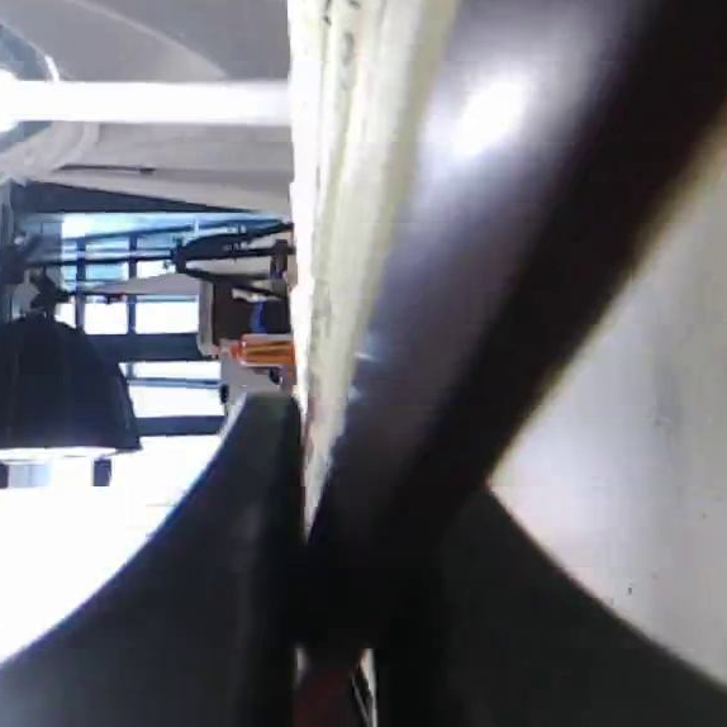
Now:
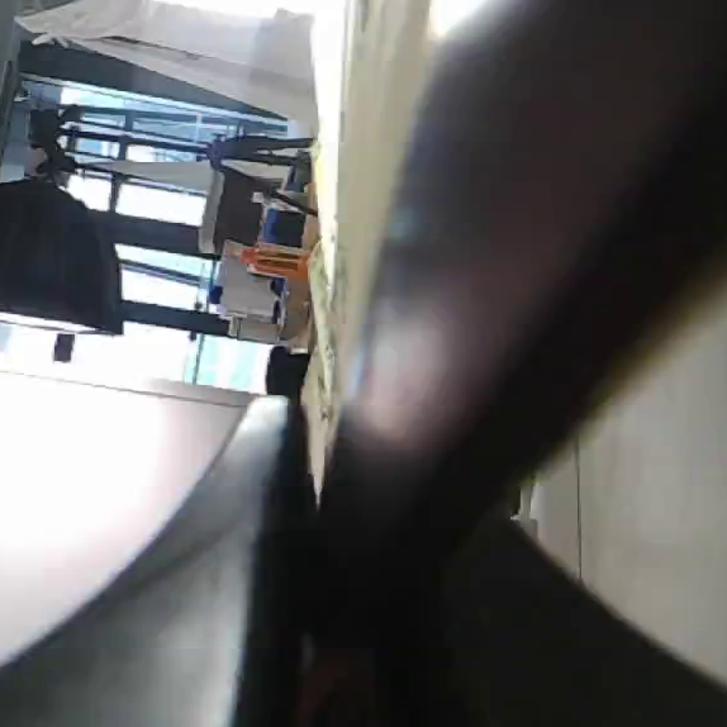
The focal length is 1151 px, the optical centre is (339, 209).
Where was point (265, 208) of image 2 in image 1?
[250, 302]
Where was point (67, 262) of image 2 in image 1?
[72, 388]
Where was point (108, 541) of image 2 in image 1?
hidden
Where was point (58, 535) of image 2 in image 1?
hidden
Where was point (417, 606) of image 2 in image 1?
on the gripper
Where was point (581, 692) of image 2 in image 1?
on the gripper
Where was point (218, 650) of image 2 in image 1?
on the gripper
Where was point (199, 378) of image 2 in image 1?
hidden
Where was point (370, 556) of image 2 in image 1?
on the gripper
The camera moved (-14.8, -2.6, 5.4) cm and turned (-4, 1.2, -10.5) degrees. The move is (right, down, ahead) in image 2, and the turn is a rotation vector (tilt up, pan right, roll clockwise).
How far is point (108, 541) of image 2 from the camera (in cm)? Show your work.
Same point in image 1: hidden, so can't triangulate
Depth by eye ≈ 396.9 cm
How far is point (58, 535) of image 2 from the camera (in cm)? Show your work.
Same point in image 1: hidden, so can't triangulate
Depth by eye ≈ 398.2 cm
